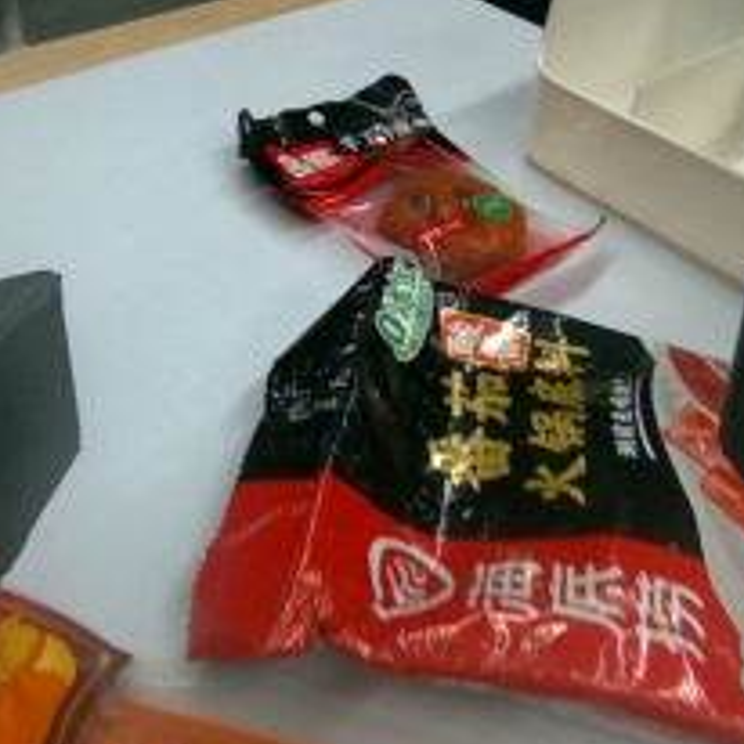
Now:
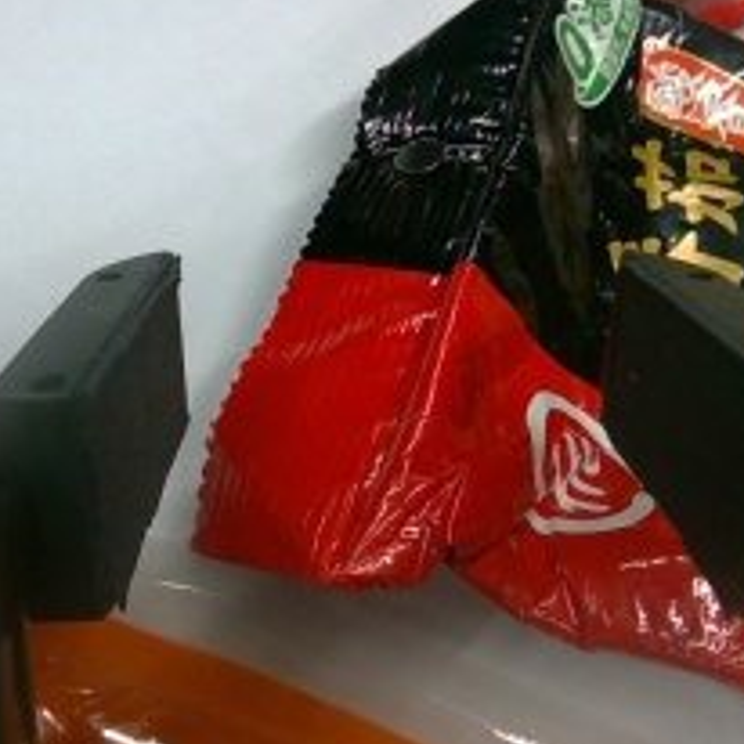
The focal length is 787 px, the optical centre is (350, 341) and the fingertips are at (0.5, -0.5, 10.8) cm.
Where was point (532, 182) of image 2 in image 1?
[367, 416]
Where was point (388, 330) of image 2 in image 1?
[286, 516]
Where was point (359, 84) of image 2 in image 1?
[264, 370]
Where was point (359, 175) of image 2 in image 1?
[268, 426]
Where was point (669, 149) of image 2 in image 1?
[466, 375]
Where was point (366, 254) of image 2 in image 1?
[273, 474]
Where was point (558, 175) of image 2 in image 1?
[383, 408]
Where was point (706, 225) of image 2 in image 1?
[488, 421]
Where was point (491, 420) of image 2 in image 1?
[345, 557]
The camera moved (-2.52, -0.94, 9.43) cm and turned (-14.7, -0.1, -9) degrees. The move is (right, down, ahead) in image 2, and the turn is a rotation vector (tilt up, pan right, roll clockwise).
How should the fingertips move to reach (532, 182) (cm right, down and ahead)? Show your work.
In image 1: (367, 416)
Lens distortion: small
Corrected for the turn = (367, 416) rotated by (14.7, 0.1, 9) degrees = (372, 215)
Shift in x = 372 − 532 = -160 px
Pixels from centre = 372 − 350 = 22 px
Depth = (focal length × move right − pixels from centre × move ahead) / shift = (787 × (-2.52) − 22 × 9.43) / (-160) = (-1983.24 − 207.46) / (-160) = -2190.7 / (-160) = 13.7 cm
Right of the camera = (x − centre x) × depth / focal length = (532 − 350) × 13.7 / 787 = 3.2 cm
Down from the camera = (y − centre y) × depth / focal length = (182 − 341) × 13.7 / 787 = -2.8 cm
From the fingertips = (right, down, depth) − fingertips = (3.2, -2.8, 13.7) − (0.5, -0.5, 10.8) = (2.7, -2.3, 2.9) cm
Would closing now pinch that exact spot? no
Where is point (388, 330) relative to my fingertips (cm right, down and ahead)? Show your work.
In image 1: (286, 516)
Lens distortion: small
Corrected for the turn = (286, 516) rotated by (14.7, 0.1, 9) degrees = (278, 300)
Shift in x = 278 − 388 = -110 px
Pixels from centre = 278 − 350 = -72 px
Depth = (focal length × move right − pixels from centre × move ahead) / shift = (787 × (-2.52) − (-72) × 9.43) / (-110) = (-1983.24 − (-678.96)) / (-110) = -1304.28 / (-110) = 11.9 cm
Right of the camera = (x − centre x) × depth / focal length = (388 − 350) × 11.9 / 787 = 0.6 cm
Down from the camera = (y − centre y) × depth / focal length = (330 − 341) × 11.9 / 787 = -0.2 cm
From the fingertips = (right, down, depth) − fingertips = (0.6, -0.2, 11.9) − (0.5, -0.5, 10.8) = (0.1, 0.3, 1.1) cm
Would closing now pinch that exact spot? maybe
